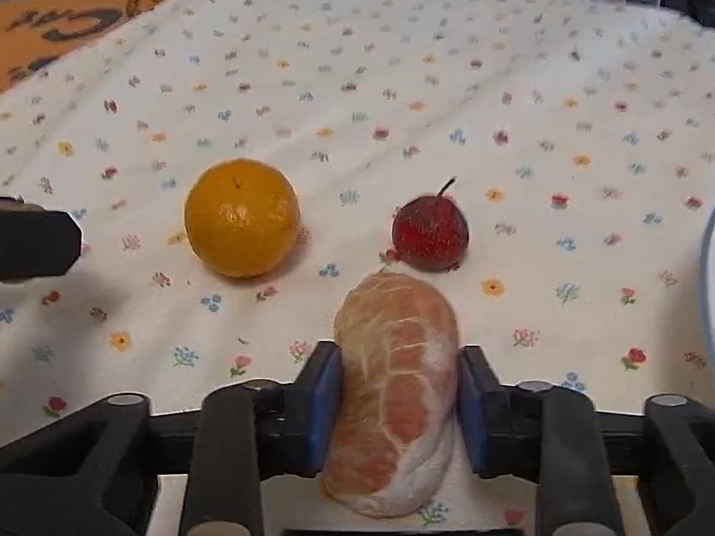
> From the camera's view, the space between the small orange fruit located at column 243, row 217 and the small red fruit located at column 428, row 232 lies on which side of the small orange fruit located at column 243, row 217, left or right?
right
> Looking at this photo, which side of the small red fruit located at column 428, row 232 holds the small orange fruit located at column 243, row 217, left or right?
left
